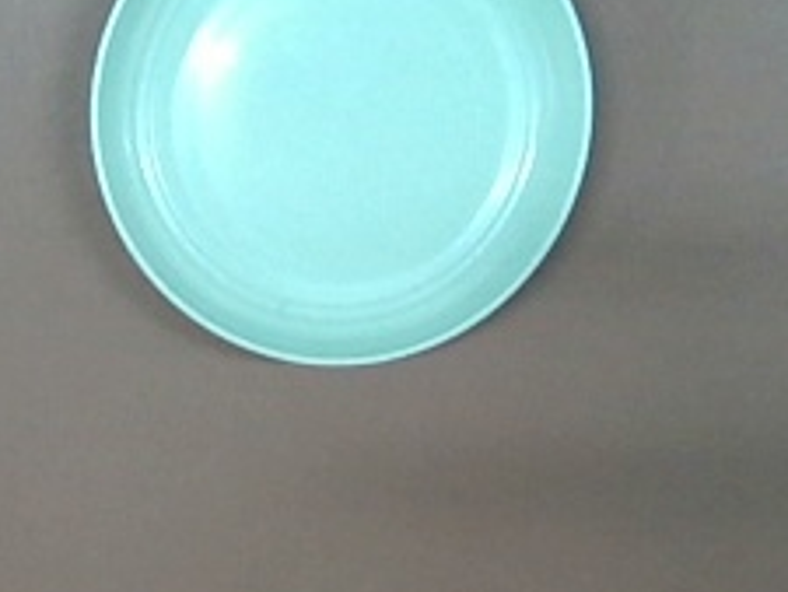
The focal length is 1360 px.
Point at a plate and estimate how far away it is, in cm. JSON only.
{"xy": [344, 61], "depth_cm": 55.3}
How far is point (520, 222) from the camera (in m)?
0.556
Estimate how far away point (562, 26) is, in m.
0.530
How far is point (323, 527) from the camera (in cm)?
60.6
